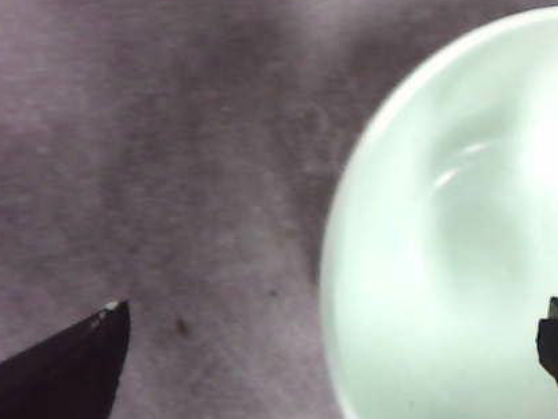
What's the distance to pixel [153, 102] from the camera position?
a) 13 cm
b) 19 cm
b
For this image, is the camera closer to pixel [339, 311] or not, when compared with pixel [54, 246]?
a) No
b) Yes
b
What is the depth value of pixel [496, 115]?
a) 38 cm
b) 18 cm
b
